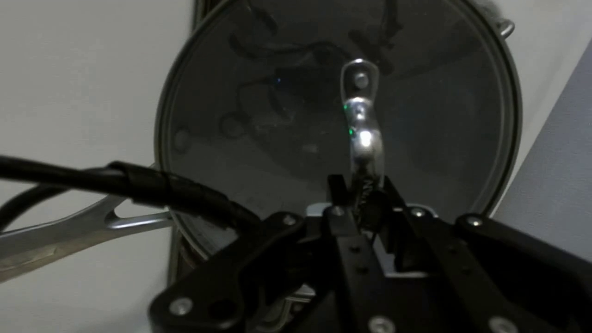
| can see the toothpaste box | no |
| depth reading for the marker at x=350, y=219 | no marker in view |
